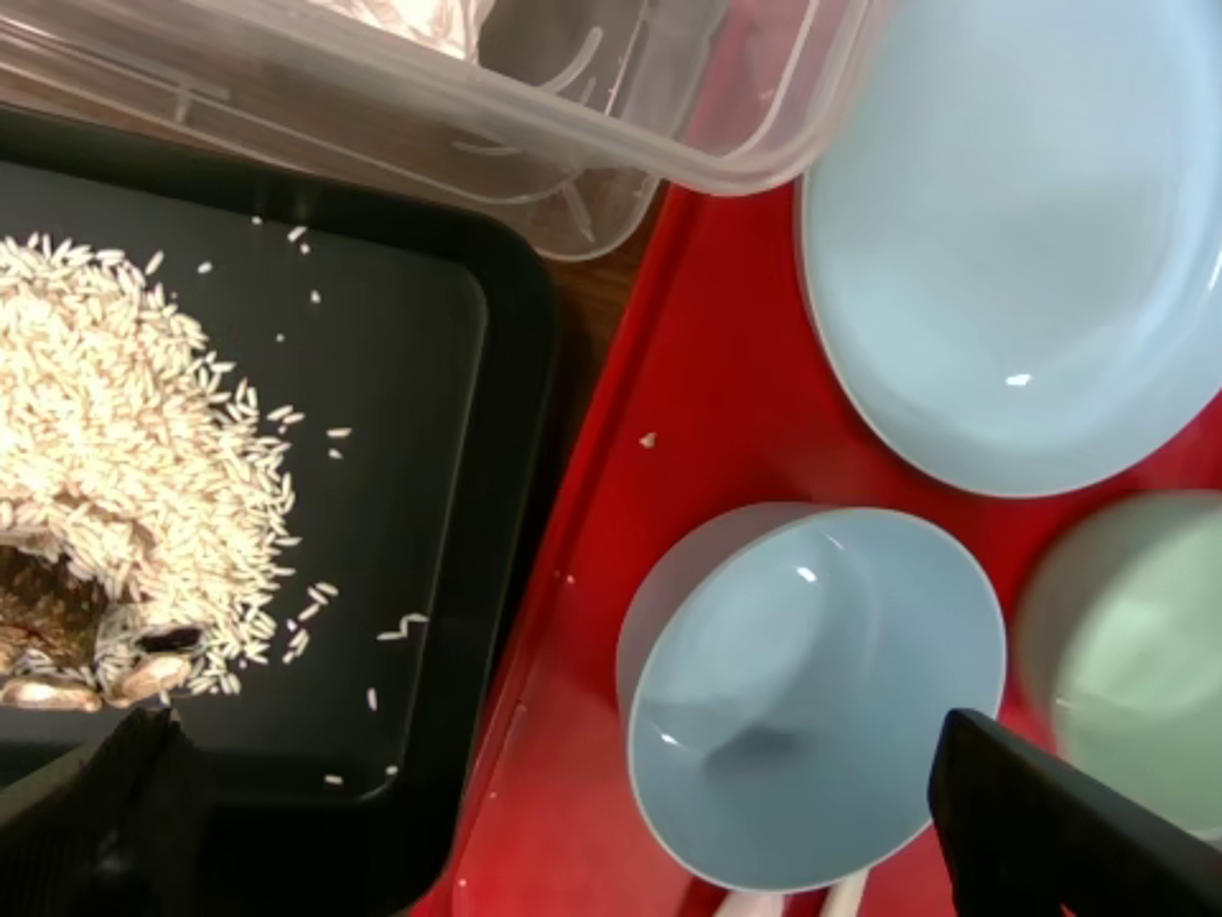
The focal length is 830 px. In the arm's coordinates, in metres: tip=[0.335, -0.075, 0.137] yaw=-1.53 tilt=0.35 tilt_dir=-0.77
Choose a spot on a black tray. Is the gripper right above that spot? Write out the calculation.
Black tray: pixel (411, 360)
Spot straight below the gripper: (432, 474)
Gap right in the image: about -0.006 m
Gap up in the image: about 0.032 m
Image right, in the arm's axes = (cos(yaw), sin(yaw)) = (cos(-1.53), sin(-1.53)) = (0.041, -0.999)
Image up, in the arm's axes = (-sin(yaw), cos(yaw)) = (0.999, 0.041)
Move = gap right * image right + gap up * image up = -0.006 * (0.041, -0.999) + 0.032 * (0.999, 0.041) = (0.032, 0.007) m
New position = tip + move = (0.335, -0.075) + (0.032, 0.007) = (0.367, -0.068) m
Length of the move = sqrt(0.032^2 + 0.007^2) = 0.033 m
Lined up (within 0.02 m)? 0.033 >= 0.02, so no
